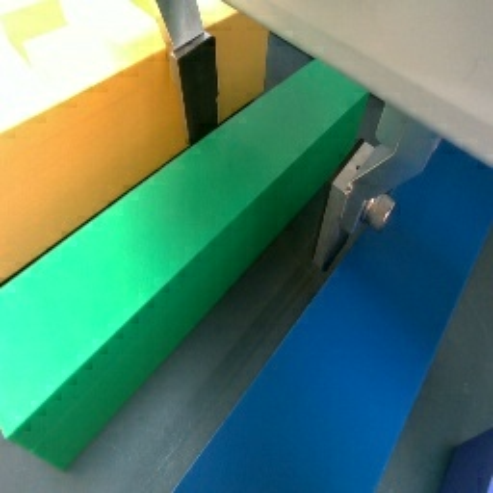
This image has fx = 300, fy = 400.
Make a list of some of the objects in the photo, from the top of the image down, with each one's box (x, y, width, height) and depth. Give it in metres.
yellow block: [0, 0, 268, 283]; 0.130 m
green rectangular block: [0, 62, 366, 406]; 0.093 m
blue rectangular block: [177, 144, 316, 349]; 0.084 m

